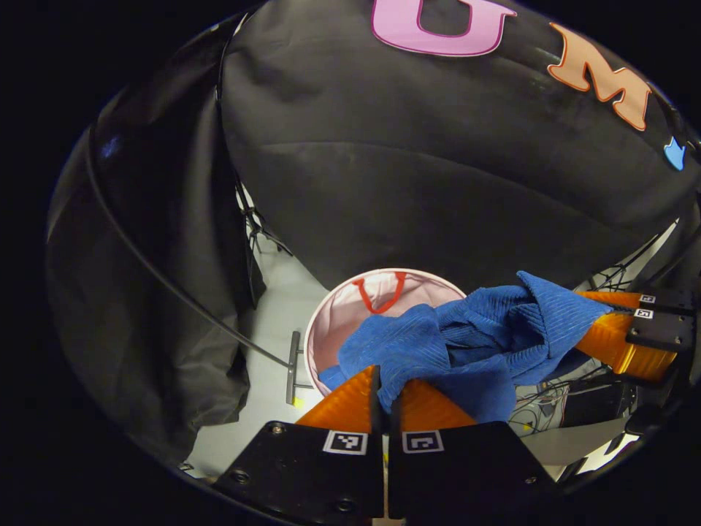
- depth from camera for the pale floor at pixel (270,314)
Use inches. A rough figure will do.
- Close to 33 inches.
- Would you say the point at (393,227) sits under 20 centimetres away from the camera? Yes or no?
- no
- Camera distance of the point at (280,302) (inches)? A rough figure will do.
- Maybe 34 inches.
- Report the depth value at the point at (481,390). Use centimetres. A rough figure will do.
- Roughly 10 centimetres from the viewpoint.
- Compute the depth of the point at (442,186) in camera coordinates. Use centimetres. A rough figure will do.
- 42 centimetres.
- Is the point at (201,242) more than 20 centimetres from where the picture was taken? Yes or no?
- yes
